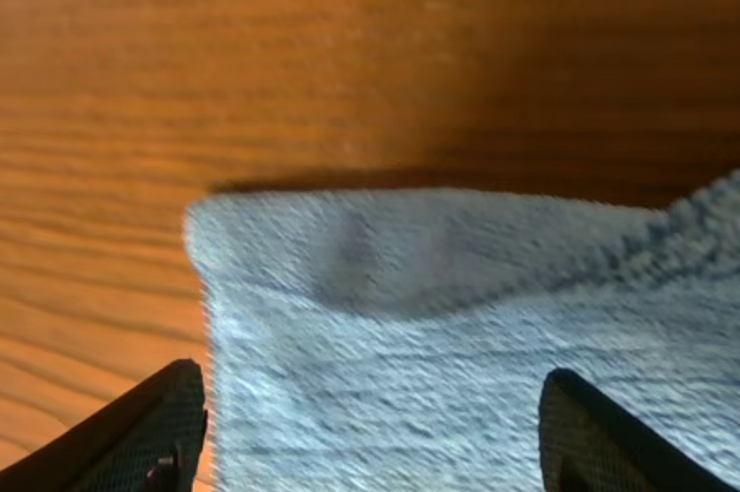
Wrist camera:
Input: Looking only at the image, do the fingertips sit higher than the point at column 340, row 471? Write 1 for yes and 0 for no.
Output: 1.
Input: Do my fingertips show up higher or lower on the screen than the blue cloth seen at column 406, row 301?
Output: Lower.
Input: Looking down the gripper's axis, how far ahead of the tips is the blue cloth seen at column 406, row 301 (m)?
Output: 0.039 metres forward.
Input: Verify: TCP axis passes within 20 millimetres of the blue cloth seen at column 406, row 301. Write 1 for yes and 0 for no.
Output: 1
